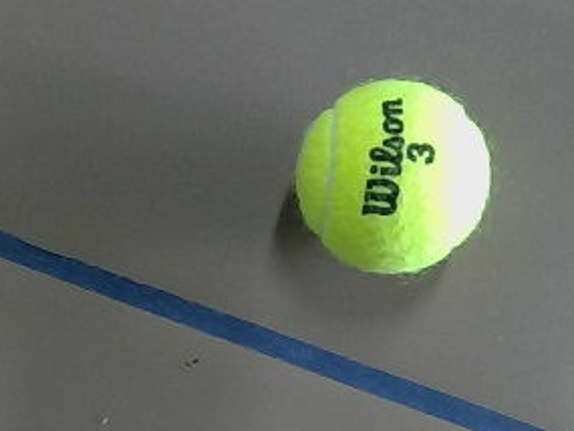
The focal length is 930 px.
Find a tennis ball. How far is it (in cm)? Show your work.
Pixel: (393, 168)
Edges: (324, 244), (461, 107)
Apparent size = √((461 - 324)² + (244 - 107)²) = 194 px
Physical size ≈ 6.5 cm
Distance = focal length · physical size / apparent size = 930 · 6.5 / 194 = 31.2 cm
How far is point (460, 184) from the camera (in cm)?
31.0
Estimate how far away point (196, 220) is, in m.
0.368
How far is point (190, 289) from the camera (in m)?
0.368
